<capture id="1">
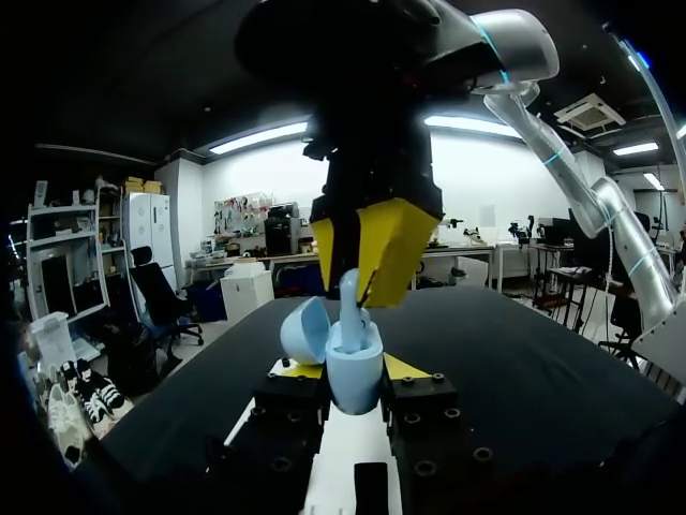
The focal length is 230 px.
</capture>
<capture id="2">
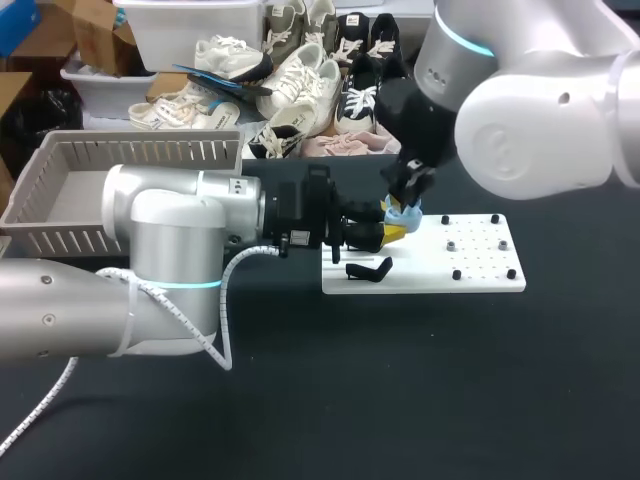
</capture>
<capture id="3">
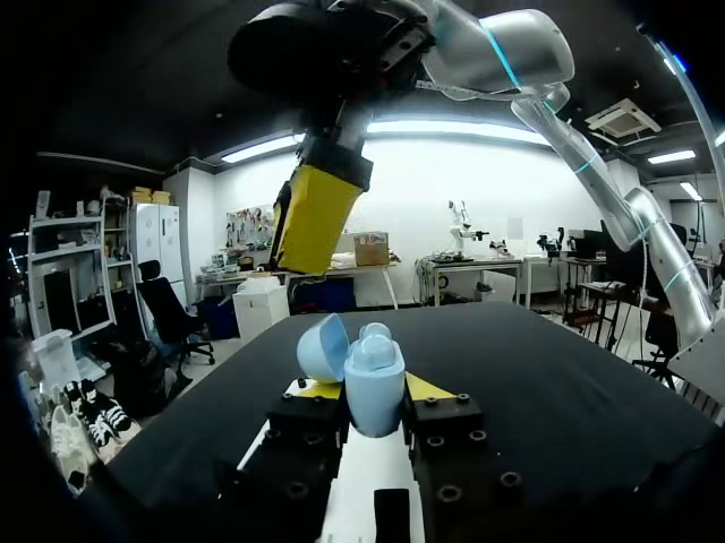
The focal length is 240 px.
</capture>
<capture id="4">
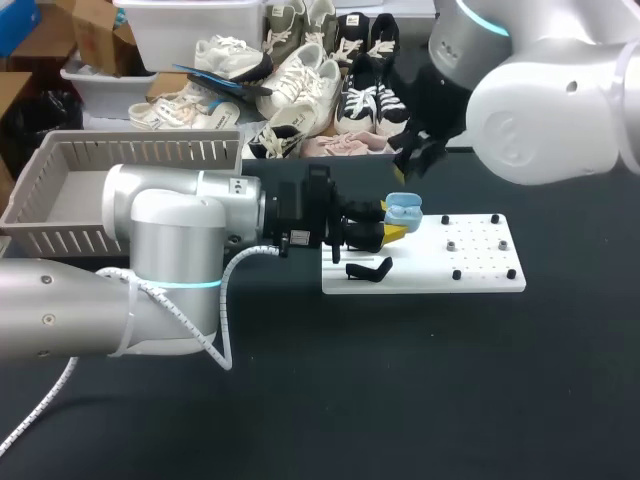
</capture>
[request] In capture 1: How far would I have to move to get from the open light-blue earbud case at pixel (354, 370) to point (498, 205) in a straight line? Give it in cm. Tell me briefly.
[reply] They're about 359 centimetres apart.
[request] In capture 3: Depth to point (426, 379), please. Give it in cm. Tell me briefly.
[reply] About 31 centimetres from the camera.
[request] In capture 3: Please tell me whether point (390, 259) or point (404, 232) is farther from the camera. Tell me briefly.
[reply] Point (404, 232) is the farther one.
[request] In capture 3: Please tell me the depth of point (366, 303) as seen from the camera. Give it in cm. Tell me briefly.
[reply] About 322 centimetres from the camera.
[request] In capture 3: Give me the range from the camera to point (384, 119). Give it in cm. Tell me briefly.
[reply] Point (384, 119) sits about 236 centimetres away.
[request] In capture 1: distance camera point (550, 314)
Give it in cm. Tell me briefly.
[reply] Point (550, 314) sits about 188 centimetres away.
